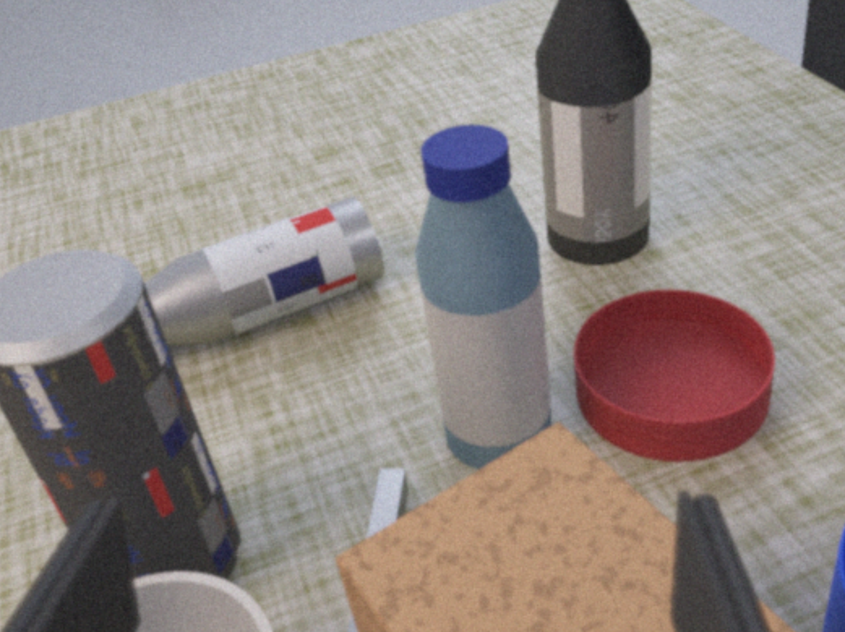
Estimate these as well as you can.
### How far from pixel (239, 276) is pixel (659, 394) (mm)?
200 millimetres

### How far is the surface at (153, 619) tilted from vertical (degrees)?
4°

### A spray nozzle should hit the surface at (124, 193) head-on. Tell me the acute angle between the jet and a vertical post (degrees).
0°

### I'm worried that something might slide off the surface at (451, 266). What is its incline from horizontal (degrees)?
71°

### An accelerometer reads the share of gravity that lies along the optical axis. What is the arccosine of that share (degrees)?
51°

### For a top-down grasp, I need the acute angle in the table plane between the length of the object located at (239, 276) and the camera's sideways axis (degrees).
25°

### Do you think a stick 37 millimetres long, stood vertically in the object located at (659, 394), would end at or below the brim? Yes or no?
no

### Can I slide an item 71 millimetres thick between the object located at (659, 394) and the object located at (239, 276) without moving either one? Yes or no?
yes

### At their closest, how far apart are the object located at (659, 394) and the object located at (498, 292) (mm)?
13 millimetres

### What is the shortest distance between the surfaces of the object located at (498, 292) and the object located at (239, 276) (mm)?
90 millimetres

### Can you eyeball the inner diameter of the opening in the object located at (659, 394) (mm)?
80 millimetres

